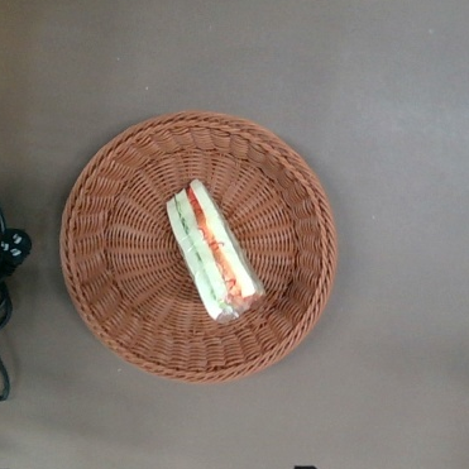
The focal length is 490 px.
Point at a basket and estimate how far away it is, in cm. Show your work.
Location: (118, 312)
Endpoints: (60, 247), (336, 247)
Apparent size = 336 - 60 = 276 px
Actual size ~ 29.2 cm
Distance = focal length * actual size / apparent size = 490 * 29.2 / 276 = 51.8 cm
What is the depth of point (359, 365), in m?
0.603
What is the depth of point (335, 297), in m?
0.581
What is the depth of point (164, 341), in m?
0.573
